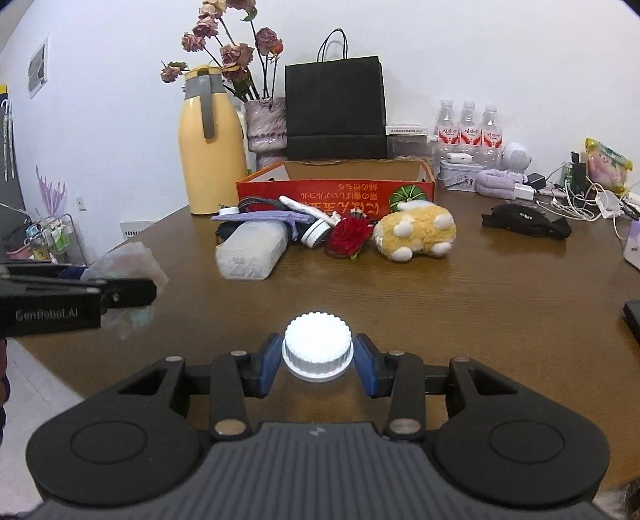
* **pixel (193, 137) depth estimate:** 496 millimeters
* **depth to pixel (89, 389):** 184 millimeters
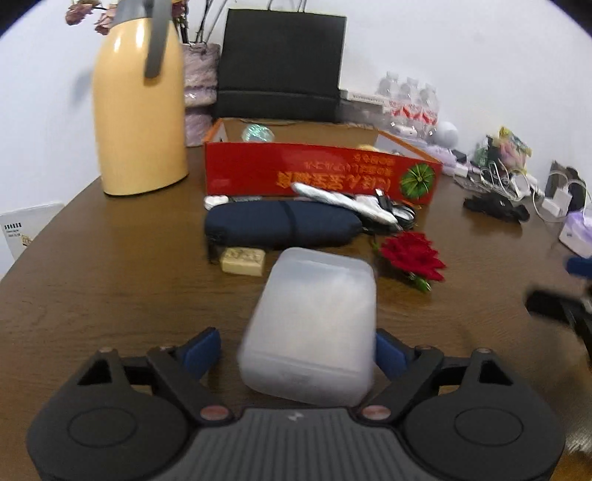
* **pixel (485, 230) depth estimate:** 341 millimeters
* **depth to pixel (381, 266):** 238 millimeters
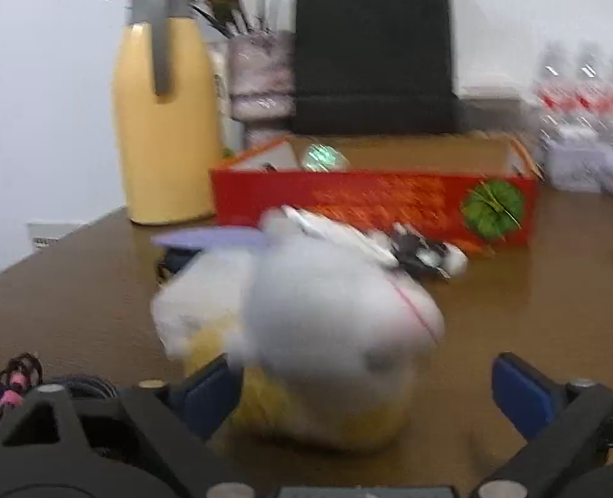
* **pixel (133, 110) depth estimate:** 503 millimeters
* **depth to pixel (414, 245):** 377 millimeters
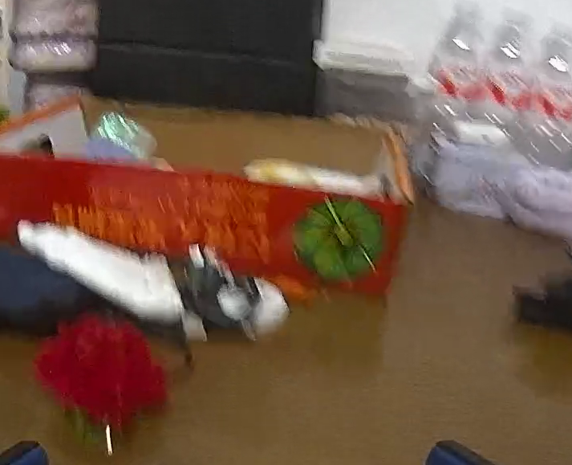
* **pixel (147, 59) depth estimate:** 638 millimeters
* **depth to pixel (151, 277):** 328 millimeters
